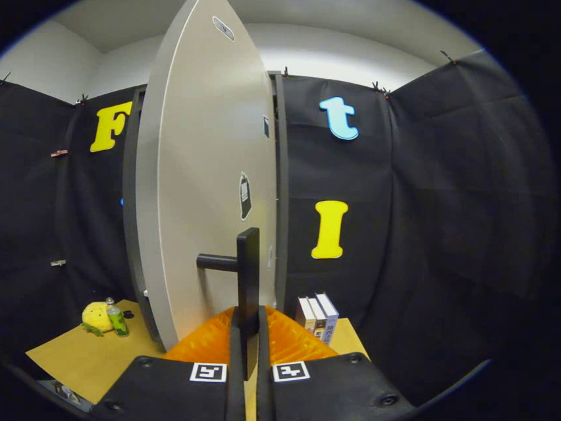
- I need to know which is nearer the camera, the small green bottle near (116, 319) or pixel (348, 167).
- The small green bottle near (116, 319) is nearer the lens.
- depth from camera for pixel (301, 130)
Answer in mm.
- Somewhere near 899 millimetres.
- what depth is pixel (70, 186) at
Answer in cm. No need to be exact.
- I'd say 69 centimetres.
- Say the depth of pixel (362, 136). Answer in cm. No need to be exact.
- Maybe 94 centimetres.
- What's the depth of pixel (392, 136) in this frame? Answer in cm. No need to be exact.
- I'd say 95 centimetres.
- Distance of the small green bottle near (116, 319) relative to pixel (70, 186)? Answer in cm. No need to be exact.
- About 80 centimetres.
